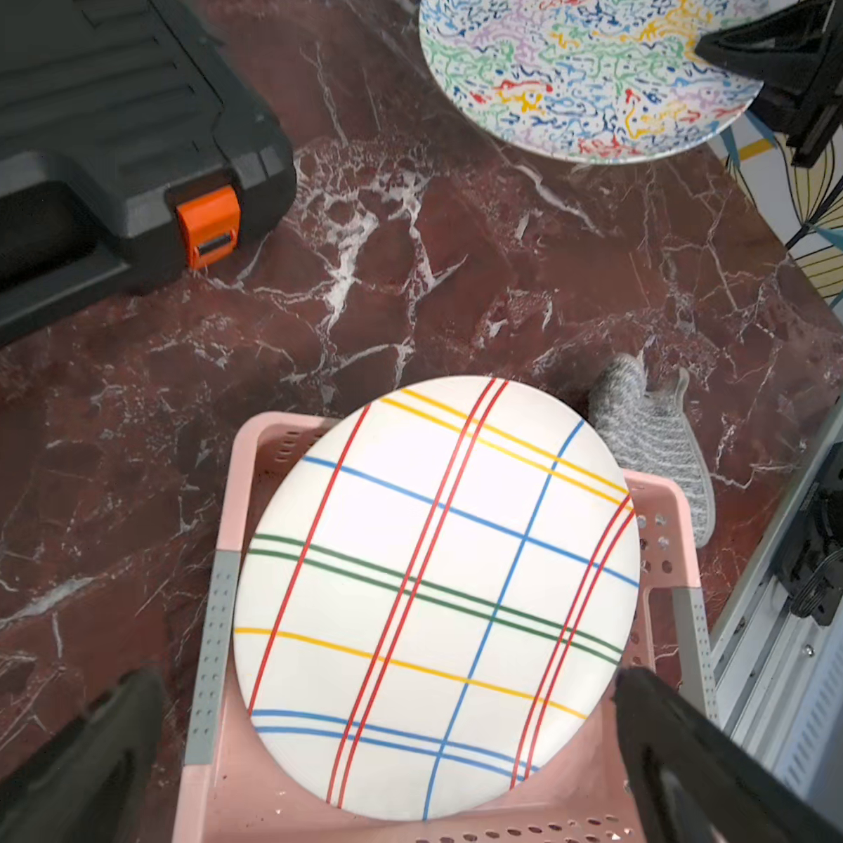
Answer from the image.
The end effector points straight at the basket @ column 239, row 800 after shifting 8 centimetres to the left and 21 centimetres down.
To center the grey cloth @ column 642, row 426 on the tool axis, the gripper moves 22 centimetres to the right and 10 centimetres down.
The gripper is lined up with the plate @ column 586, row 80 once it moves 16 centimetres to the right and 14 centimetres up.
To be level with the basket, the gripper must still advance 8 centimetres.
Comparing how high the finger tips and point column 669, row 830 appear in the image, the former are higher.
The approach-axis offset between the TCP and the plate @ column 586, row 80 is 39 centimetres.
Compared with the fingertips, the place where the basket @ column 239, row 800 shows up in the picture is lower.
